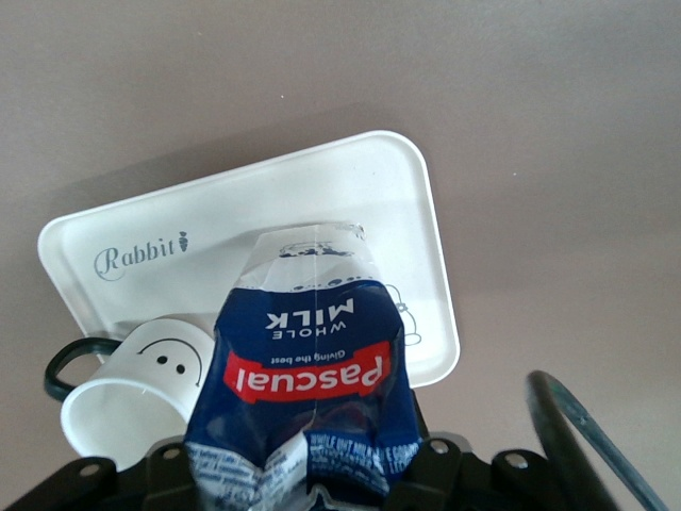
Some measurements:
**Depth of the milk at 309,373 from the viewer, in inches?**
approx. 5.0in

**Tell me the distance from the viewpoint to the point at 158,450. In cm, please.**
approx. 11.3cm

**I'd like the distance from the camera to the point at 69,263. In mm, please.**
approx. 335mm

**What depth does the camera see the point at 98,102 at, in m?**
approx. 0.288m

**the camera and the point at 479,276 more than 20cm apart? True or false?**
true

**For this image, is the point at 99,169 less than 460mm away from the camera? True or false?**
true

